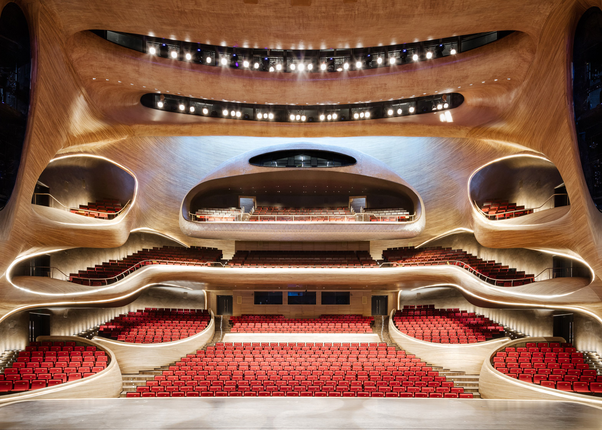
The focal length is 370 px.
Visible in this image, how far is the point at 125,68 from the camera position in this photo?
32.6 ft

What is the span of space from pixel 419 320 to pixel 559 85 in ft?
38.4

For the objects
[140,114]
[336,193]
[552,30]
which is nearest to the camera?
[552,30]

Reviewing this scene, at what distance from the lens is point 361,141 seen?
20844 millimetres

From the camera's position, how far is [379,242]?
22375mm

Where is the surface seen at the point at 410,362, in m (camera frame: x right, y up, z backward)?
(3.85, -5.19, -13.12)

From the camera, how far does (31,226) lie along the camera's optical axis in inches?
418

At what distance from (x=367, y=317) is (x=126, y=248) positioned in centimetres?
1298

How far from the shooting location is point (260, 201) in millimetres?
23719

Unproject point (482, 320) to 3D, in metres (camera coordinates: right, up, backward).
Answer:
(8.26, -4.78, -16.95)

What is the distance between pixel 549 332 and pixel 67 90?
19138 mm

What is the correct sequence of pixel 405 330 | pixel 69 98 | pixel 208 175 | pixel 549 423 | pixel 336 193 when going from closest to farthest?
pixel 549 423
pixel 69 98
pixel 405 330
pixel 208 175
pixel 336 193

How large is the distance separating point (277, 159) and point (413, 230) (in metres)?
7.92

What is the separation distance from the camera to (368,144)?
20.8 m

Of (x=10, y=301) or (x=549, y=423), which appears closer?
(x=549, y=423)

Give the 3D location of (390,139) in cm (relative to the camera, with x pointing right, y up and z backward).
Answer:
(489, 411, -2039)

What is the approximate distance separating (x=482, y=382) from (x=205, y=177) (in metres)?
15.0

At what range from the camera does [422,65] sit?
1026 cm

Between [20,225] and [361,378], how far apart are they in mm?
10457

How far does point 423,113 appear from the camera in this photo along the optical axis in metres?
12.6

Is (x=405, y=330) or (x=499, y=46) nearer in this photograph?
(x=499, y=46)

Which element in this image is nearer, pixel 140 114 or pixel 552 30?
pixel 552 30

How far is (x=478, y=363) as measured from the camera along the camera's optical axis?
537 inches
